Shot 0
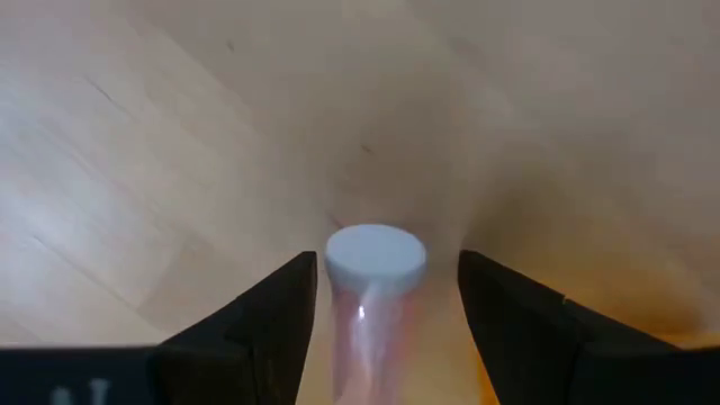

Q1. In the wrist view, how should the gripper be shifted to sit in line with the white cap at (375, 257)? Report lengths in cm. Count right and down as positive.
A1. -0.6, -0.6

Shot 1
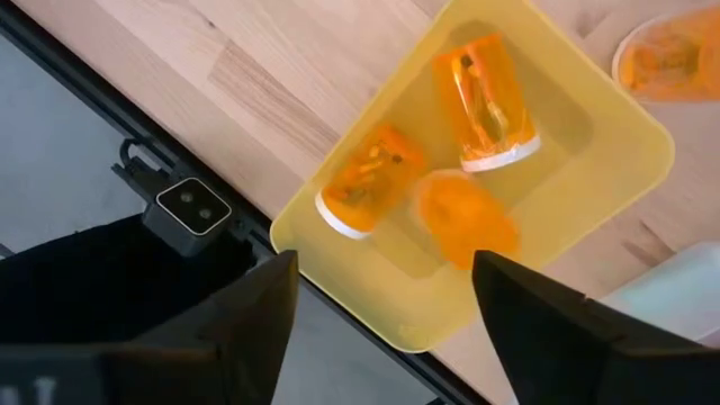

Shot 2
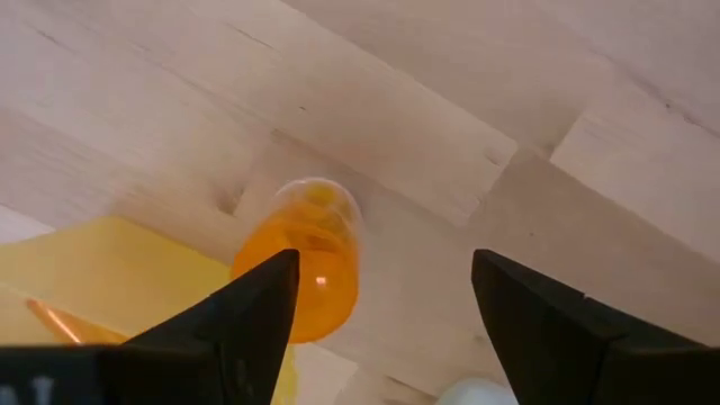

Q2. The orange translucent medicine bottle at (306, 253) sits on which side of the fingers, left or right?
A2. left

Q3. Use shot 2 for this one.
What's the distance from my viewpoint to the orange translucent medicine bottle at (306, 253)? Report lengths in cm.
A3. 9.9

